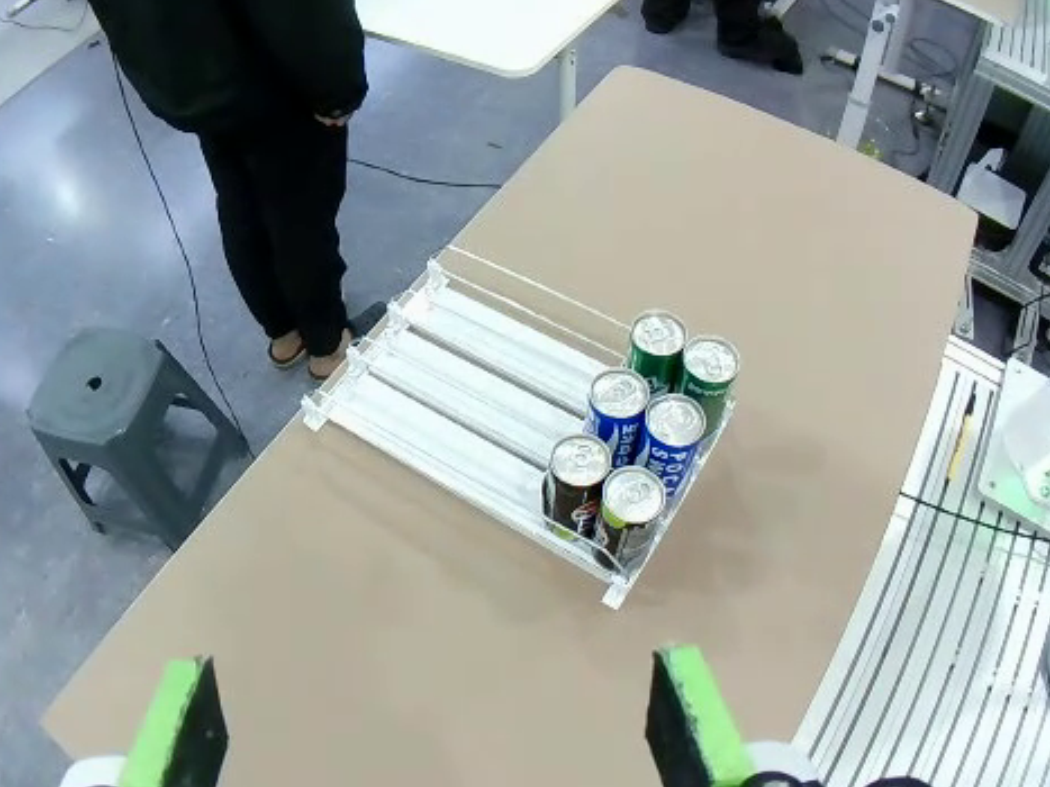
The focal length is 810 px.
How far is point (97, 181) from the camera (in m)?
2.53
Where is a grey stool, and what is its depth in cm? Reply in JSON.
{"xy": [111, 385], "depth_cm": 150.5}
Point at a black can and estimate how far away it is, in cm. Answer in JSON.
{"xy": [581, 459], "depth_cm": 66.3}
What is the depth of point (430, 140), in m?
2.41
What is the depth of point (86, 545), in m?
1.79
